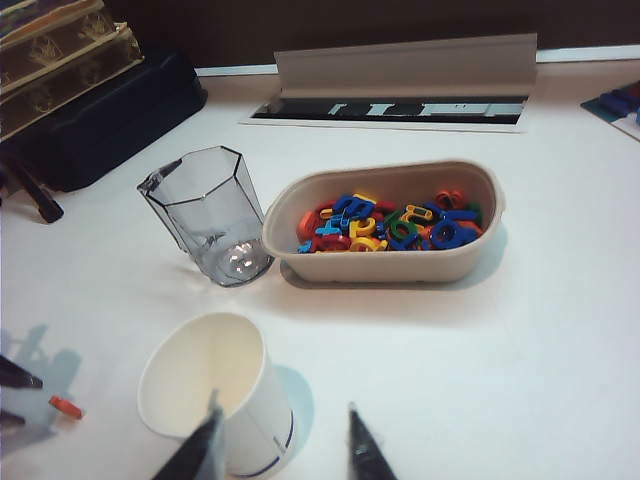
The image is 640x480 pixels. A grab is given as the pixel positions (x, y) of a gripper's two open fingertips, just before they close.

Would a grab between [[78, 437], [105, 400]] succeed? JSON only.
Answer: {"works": false, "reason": "misses"}

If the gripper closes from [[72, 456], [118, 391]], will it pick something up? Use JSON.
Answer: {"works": false, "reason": "misses"}

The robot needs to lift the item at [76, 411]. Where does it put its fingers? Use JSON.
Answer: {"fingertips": [[58, 430], [83, 394]]}

